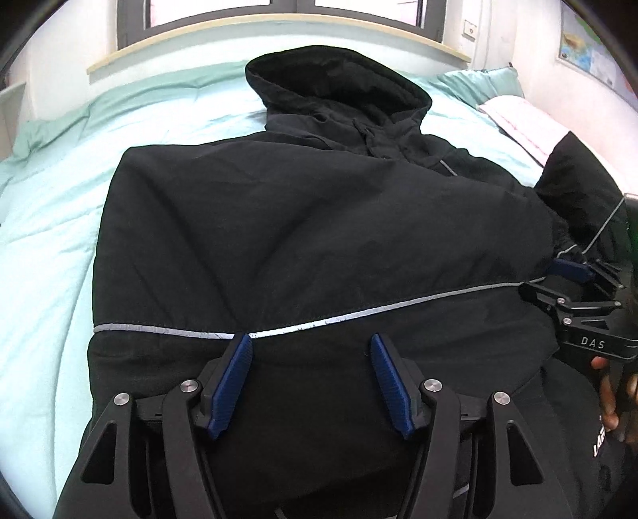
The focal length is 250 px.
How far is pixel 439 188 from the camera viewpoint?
14.7cm

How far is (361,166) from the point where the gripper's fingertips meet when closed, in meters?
0.106

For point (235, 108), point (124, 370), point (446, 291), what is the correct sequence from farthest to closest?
point (235, 108) → point (446, 291) → point (124, 370)

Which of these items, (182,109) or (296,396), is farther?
(182,109)

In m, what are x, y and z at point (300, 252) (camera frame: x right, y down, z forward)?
(-0.008, -0.008, 0.124)

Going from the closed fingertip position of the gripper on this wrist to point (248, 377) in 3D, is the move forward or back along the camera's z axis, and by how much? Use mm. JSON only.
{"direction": "back", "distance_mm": 31}

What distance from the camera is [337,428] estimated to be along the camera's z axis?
8.8 cm

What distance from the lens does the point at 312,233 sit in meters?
0.128

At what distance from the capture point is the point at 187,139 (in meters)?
0.242

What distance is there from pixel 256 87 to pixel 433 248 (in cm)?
30.4

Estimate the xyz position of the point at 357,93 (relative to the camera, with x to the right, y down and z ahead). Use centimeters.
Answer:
(6.2, -25.5, 28.8)

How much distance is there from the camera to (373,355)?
105mm

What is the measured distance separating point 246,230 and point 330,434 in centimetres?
10.6

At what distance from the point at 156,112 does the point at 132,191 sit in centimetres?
40.3

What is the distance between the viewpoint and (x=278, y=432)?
0.277 feet

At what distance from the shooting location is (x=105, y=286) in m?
0.094

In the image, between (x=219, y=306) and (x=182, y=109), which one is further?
(x=182, y=109)

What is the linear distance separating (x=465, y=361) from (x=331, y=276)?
9.1cm

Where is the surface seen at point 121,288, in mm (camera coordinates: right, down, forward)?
(-102, 11, 98)

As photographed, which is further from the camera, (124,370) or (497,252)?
(497,252)

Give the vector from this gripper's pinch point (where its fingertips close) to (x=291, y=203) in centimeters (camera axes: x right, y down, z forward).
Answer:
(-1.3, -7.0, 0.0)

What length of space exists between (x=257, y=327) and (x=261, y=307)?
0.010 meters

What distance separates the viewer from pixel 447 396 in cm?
6.1

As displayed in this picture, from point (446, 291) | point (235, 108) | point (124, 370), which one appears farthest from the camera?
point (235, 108)

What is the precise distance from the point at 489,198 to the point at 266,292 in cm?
17.2

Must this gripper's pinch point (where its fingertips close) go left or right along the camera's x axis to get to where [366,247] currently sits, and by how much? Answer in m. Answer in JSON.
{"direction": "right", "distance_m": 0.027}

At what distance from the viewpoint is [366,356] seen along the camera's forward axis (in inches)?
4.32
